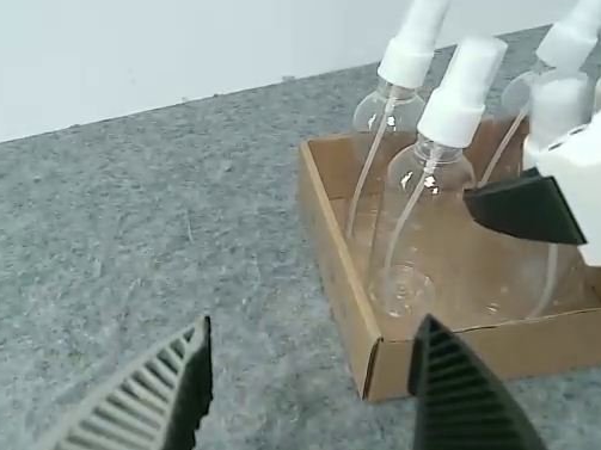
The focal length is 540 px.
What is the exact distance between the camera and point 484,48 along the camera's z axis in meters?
0.243

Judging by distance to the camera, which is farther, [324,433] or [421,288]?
[421,288]

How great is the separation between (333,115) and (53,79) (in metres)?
0.276

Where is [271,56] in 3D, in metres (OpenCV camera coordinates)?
(-0.031, -0.182, 0.589)

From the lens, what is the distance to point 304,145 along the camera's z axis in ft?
1.259

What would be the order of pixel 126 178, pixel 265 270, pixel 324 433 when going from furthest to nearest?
pixel 126 178 → pixel 265 270 → pixel 324 433

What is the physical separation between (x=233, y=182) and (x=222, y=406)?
0.714 ft

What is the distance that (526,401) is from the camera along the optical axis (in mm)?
292

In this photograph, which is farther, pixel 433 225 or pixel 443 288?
pixel 443 288

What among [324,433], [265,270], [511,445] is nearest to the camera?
[511,445]

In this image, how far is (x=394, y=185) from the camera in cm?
28.9

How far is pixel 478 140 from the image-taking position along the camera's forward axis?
0.417 metres

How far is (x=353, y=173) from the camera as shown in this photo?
40.9 cm

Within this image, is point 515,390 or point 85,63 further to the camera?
point 85,63

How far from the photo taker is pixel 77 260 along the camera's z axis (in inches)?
15.31

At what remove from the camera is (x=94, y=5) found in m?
0.489

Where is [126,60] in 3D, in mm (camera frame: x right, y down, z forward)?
(-172, -163, 531)

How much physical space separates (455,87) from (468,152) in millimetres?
187

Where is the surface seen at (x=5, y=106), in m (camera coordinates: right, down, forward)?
(-0.285, -0.114, 0.512)

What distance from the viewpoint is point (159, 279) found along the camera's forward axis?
0.371 m

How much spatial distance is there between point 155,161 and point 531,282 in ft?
1.090

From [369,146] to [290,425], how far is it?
0.171 m

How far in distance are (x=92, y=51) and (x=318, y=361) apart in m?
0.379
